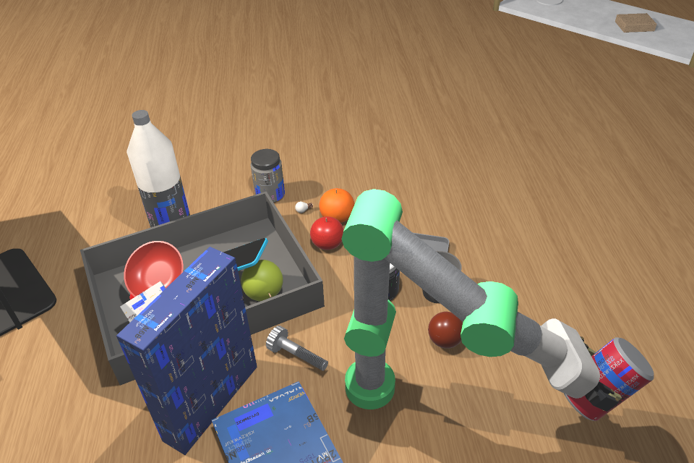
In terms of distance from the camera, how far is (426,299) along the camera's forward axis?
1251 mm

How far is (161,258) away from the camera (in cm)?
124.6

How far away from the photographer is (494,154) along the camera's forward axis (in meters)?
1.60

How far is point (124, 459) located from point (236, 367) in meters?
0.22

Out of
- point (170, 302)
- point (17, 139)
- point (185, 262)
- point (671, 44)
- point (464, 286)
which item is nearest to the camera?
point (464, 286)

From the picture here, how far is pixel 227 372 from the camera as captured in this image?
3.446 ft

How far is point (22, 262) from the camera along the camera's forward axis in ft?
4.39

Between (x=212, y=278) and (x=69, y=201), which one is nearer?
(x=212, y=278)

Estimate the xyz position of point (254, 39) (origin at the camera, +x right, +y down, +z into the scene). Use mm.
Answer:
(-308, -637, 2092)

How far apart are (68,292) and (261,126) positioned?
0.68 meters

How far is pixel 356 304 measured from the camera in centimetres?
93.4

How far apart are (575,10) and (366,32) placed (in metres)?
0.73

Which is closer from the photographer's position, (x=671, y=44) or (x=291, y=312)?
(x=291, y=312)

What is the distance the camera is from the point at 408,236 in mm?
816

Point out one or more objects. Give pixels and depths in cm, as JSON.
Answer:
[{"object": "ball", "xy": [445, 330], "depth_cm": 112.2}, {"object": "bolt", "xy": [293, 348], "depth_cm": 113.3}]

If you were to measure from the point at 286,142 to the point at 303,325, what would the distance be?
2.018ft

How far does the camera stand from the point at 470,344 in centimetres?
80.7

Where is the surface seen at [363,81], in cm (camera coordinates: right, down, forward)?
(5.1, -44.7, 187.8)
